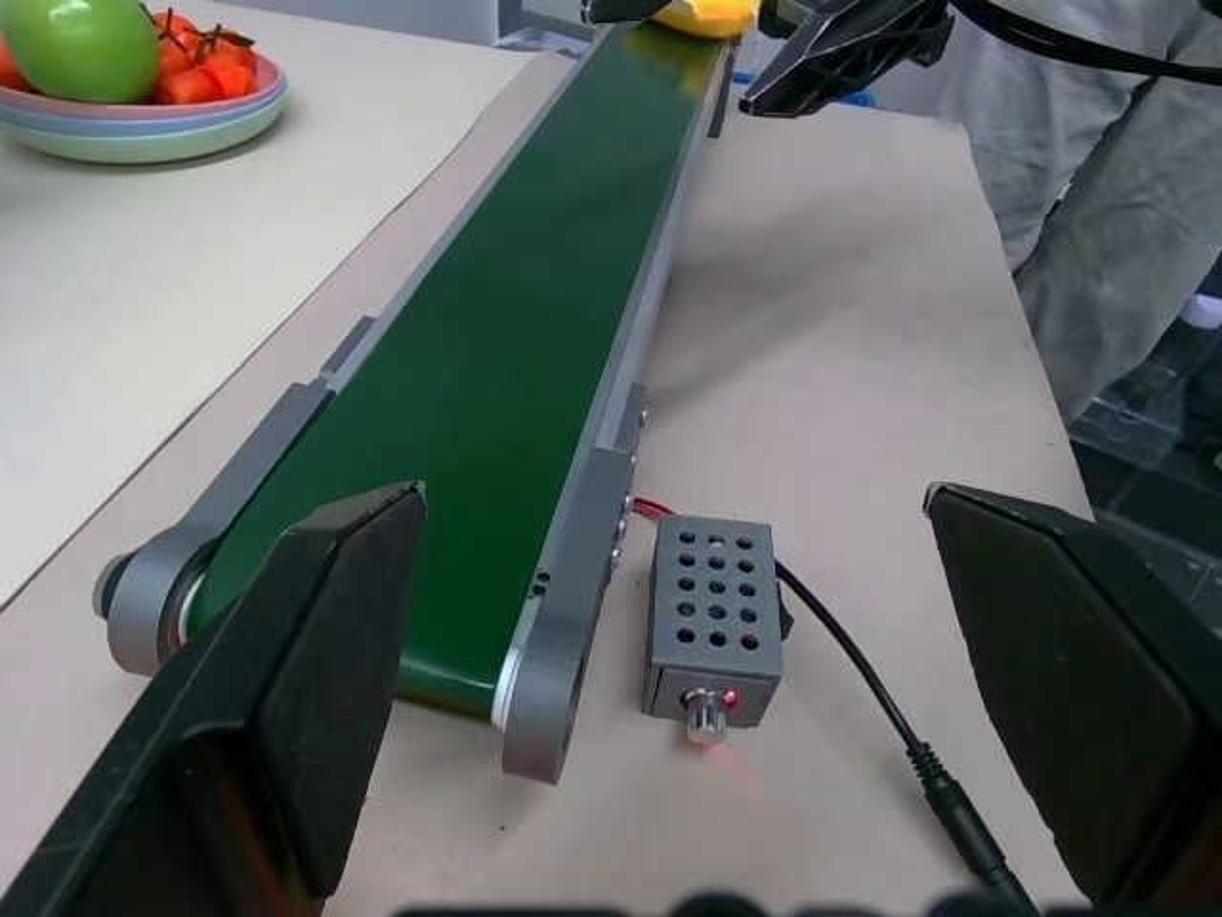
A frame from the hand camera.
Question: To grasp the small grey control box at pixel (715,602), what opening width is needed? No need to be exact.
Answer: ~4 cm

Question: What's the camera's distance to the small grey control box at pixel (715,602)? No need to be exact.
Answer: ~21 cm

